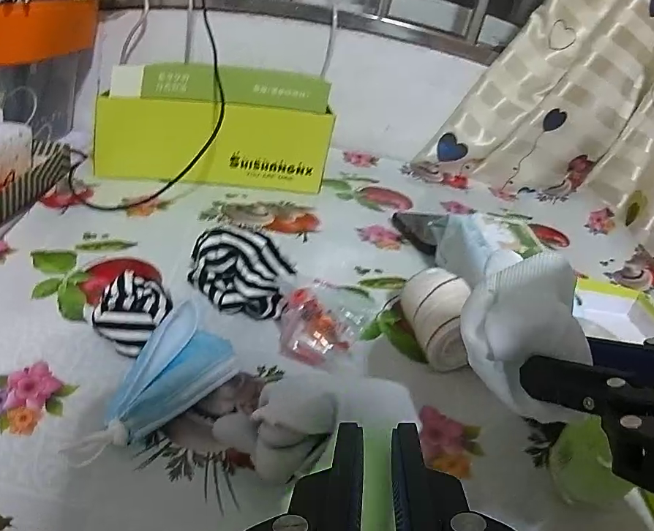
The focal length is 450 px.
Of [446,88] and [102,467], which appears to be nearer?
[102,467]

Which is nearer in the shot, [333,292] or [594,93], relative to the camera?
[333,292]

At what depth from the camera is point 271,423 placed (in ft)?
0.61

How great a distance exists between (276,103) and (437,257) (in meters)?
0.23

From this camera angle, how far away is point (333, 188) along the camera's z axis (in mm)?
550

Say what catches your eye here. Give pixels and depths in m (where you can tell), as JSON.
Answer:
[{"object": "grey sock", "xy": [287, 425], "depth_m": 0.185}, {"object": "small clear packet", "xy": [313, 330]}, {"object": "blue face mask", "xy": [174, 377], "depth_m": 0.216}]

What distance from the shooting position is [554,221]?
638mm

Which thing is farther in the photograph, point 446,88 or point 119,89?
point 446,88

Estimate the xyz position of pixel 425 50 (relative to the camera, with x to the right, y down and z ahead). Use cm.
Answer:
(13.7, -32.3, 60.3)

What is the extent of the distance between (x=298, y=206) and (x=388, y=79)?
286 mm

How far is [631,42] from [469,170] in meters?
0.34

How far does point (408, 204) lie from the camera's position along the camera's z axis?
1.823 ft

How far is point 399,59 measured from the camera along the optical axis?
0.61m

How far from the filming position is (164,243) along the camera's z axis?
370 millimetres

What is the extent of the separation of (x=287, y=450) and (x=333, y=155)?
0.54 m

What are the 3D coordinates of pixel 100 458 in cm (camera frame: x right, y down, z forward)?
(-11.7, 9.2, 19.1)

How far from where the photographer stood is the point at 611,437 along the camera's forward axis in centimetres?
11.0

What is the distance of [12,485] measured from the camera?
0.16 metres
